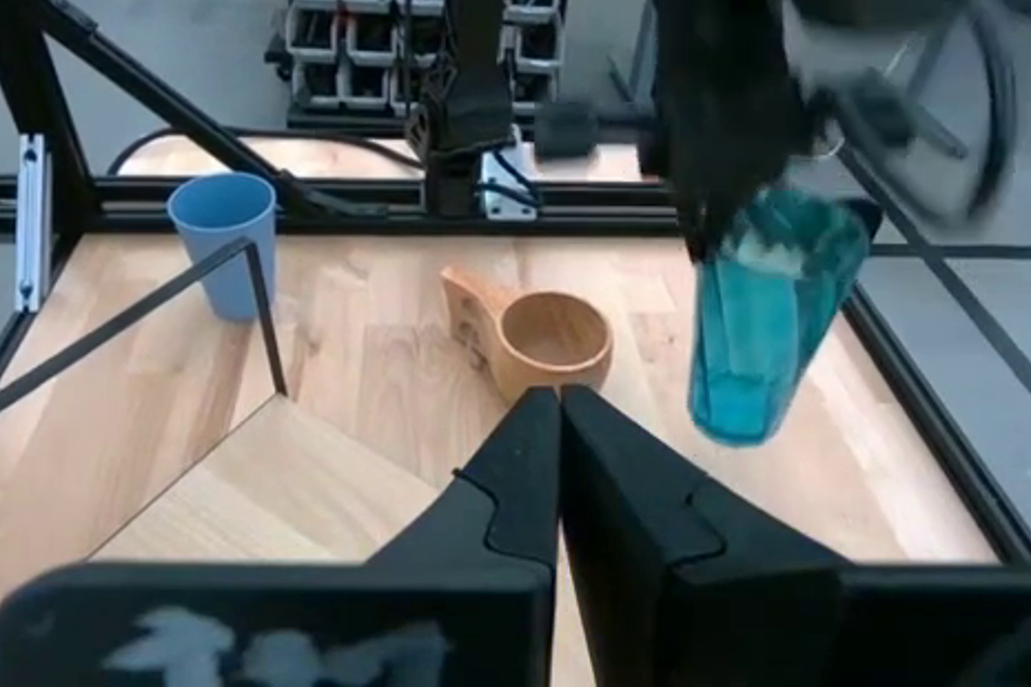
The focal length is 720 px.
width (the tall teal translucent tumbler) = 8.5 centimetres.
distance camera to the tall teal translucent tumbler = 42.4 centimetres.
